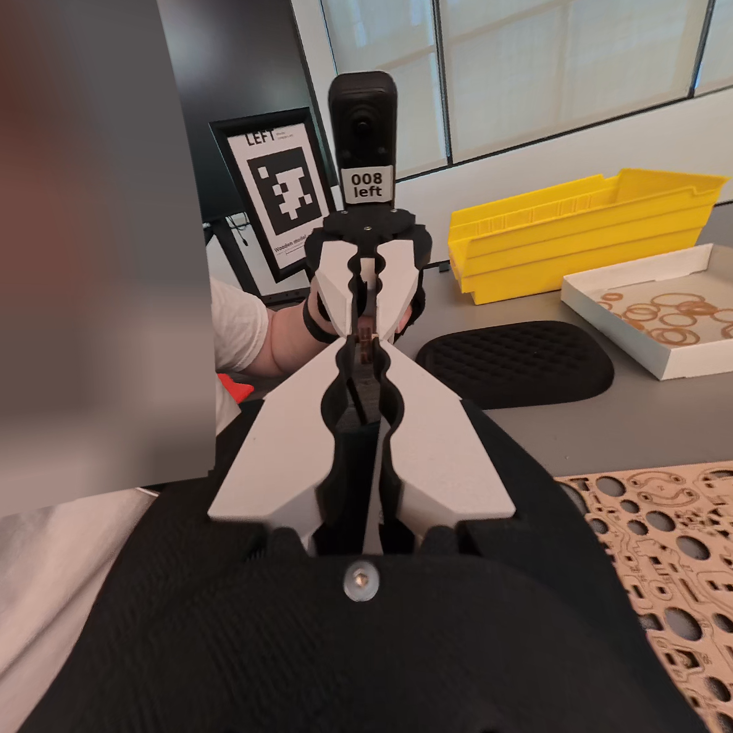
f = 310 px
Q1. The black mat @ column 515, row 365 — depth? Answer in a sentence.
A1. I'd estimate 30.6 cm.

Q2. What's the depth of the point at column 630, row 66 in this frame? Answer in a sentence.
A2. The depth is 201.0 cm.

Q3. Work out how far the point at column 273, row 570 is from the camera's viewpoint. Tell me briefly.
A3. About 5.2 cm from the camera.

